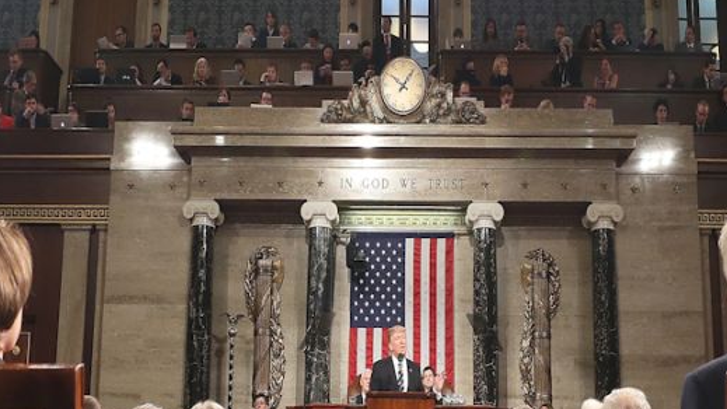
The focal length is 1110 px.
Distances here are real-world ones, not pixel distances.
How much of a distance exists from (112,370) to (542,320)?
13.0 ft

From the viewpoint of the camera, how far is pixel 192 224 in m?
10.3

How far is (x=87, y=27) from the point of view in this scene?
1435 cm

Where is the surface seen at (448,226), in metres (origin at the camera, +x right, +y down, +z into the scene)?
(0.80, 0.20, 10.24)

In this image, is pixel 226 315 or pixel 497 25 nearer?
pixel 226 315

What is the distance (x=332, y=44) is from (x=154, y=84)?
303 cm

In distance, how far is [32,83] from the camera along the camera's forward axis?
472 inches

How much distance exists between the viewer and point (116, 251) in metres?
10.4

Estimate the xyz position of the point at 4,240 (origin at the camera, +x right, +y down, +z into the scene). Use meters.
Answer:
(-0.69, 0.07, 2.14)

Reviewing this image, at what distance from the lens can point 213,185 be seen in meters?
10.2

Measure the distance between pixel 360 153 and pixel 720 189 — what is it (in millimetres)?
3457

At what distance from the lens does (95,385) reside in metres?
10.3

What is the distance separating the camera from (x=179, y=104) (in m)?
11.3

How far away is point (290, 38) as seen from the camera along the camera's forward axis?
1288 cm

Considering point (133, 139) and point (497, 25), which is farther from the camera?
point (497, 25)

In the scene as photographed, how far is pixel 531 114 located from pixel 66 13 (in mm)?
6911

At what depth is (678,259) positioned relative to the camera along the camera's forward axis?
10.1 meters

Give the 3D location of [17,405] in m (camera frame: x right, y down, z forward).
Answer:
(-0.52, 0.30, 1.68)

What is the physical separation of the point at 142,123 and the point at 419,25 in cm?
478

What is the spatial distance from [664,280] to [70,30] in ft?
27.2

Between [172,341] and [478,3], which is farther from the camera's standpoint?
[478,3]
